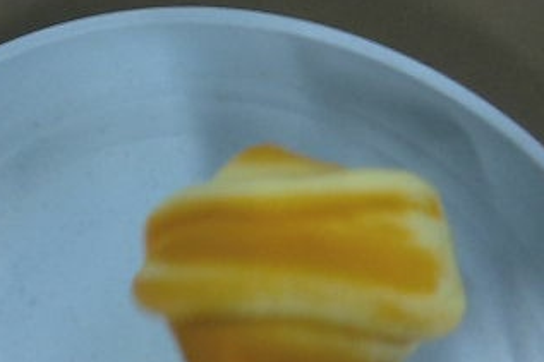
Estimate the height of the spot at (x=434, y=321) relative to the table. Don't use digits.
five centimetres

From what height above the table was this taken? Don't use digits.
eighteen centimetres

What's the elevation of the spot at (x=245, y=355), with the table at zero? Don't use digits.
five centimetres

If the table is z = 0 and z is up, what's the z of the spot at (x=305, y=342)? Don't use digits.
five centimetres

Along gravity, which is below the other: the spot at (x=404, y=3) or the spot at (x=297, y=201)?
the spot at (x=404, y=3)

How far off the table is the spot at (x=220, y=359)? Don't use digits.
five centimetres

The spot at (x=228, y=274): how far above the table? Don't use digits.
five centimetres

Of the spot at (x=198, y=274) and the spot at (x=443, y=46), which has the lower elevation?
the spot at (x=443, y=46)

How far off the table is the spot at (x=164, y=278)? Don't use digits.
five centimetres

